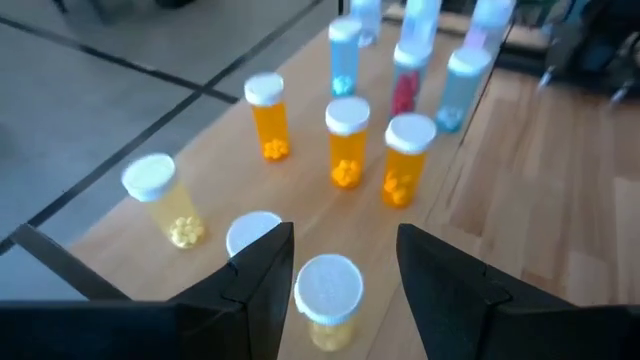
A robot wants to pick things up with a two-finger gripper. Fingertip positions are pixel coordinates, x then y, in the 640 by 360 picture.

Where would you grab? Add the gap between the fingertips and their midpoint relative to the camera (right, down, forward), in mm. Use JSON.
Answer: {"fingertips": [[129, 228], [207, 183]], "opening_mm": 49, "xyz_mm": [-90, 13, 191]}

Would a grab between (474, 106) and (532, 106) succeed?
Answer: No

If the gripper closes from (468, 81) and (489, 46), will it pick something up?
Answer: No

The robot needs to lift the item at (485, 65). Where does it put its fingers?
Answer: [[430, 91], [486, 92]]

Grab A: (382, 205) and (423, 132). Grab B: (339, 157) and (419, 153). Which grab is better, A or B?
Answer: A

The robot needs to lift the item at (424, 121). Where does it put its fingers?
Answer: [[361, 166], [445, 170]]

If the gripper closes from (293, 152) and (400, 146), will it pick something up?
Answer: No

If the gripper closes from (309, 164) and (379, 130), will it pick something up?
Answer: Yes

